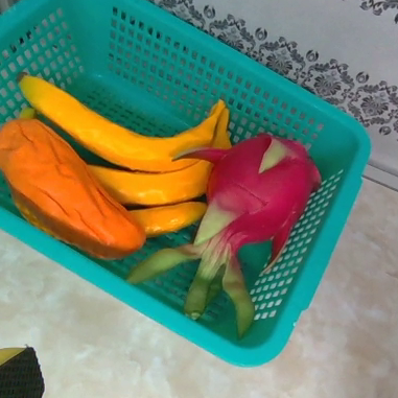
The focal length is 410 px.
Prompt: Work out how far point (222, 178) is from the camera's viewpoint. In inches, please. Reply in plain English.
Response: 14 inches from the camera.

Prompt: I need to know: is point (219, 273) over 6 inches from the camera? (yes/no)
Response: yes

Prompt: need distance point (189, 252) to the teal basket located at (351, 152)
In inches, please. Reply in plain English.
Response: I get 7 inches.

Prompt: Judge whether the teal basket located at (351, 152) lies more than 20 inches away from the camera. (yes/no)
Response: no

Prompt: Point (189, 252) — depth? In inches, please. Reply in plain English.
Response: It's about 15 inches away.

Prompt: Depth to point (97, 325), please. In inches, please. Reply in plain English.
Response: I'd estimate 15 inches.

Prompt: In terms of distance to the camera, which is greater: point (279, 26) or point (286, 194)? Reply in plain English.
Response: Looks like point (279, 26).

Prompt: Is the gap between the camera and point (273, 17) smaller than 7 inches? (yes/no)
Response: no

